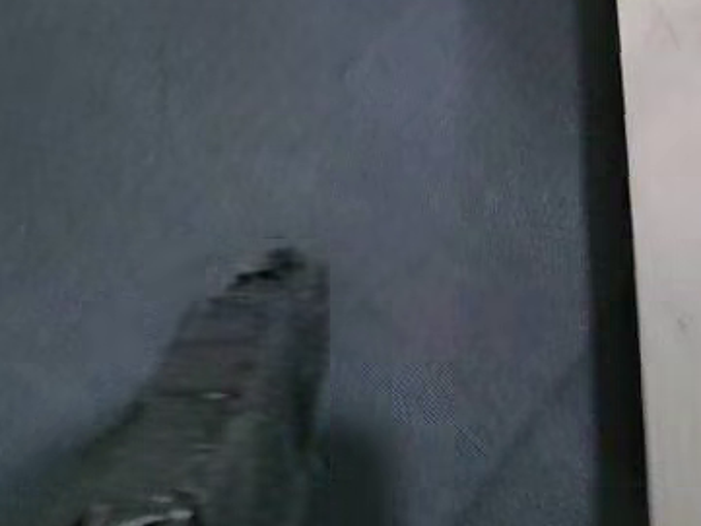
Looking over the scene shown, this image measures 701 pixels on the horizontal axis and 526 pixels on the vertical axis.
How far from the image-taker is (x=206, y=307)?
0.089 metres

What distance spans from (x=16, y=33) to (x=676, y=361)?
0.361 ft

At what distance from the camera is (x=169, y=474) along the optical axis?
0.216 feet

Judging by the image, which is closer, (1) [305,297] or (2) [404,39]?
(1) [305,297]

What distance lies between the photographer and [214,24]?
134mm

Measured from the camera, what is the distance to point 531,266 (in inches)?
5.09

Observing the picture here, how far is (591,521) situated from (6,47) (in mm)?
117

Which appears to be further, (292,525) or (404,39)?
(404,39)

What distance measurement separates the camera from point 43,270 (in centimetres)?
12.0

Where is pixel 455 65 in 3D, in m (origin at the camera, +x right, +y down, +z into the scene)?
(0.019, -0.035, 0.138)

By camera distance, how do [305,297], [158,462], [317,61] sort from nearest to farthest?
[158,462], [305,297], [317,61]

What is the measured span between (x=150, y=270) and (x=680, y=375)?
0.249 feet

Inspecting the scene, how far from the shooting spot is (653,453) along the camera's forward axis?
94 mm

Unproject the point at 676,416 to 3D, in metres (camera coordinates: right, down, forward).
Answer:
(0.038, 0.018, 0.089)

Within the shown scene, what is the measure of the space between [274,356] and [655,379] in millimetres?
47

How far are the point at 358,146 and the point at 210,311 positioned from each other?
52mm

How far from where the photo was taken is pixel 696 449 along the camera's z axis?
0.086m

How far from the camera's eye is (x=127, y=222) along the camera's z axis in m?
0.123

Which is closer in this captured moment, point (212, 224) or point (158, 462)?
point (158, 462)

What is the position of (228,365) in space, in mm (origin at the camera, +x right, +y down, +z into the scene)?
(-11, 10, 77)

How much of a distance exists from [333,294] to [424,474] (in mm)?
30

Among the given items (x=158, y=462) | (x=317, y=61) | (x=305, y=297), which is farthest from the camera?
(x=317, y=61)

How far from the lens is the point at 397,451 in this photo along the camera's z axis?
118mm
